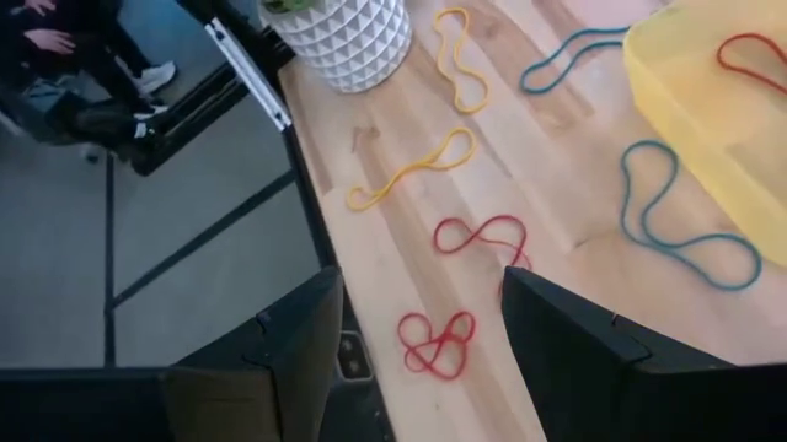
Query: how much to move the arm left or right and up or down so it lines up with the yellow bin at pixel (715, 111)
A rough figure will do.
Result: right: 23 centimetres, up: 3 centimetres
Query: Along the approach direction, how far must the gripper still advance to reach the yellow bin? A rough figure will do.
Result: approx. 21 centimetres
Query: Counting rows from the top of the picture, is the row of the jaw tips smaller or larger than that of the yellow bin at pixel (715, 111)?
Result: larger
